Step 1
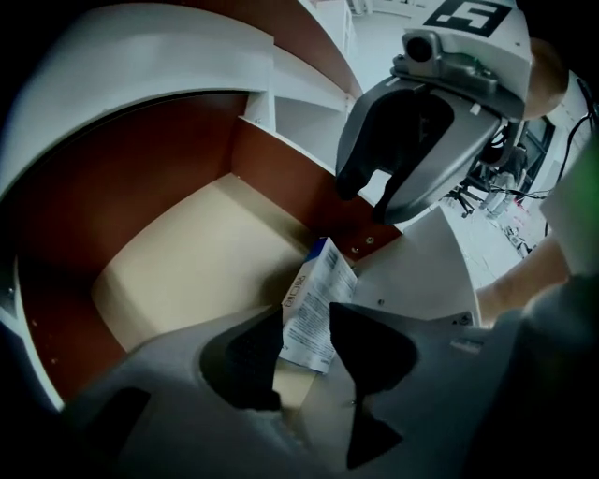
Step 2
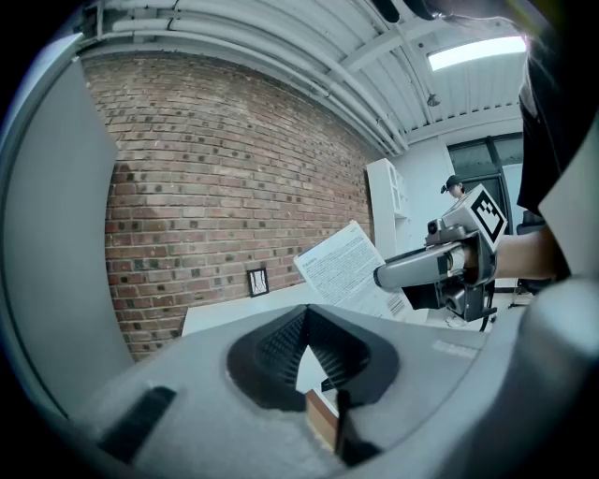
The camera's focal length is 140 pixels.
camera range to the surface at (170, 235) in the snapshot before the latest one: 14.1 centimeters
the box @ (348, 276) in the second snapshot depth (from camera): 14.2 centimeters
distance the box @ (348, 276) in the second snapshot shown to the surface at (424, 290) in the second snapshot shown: 12.9 centimeters
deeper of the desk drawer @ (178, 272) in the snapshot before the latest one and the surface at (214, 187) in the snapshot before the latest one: The surface at (214, 187) in the snapshot before the latest one
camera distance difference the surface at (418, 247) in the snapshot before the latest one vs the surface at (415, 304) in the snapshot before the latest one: 3.4 centimeters
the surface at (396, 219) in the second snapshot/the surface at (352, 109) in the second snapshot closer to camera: The surface at (352, 109) in the second snapshot
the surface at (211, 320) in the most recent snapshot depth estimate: 46.7 centimeters
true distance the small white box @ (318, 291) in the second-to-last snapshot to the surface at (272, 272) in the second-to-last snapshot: 6.8 centimeters
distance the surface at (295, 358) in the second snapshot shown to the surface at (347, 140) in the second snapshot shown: 194.0 centimeters
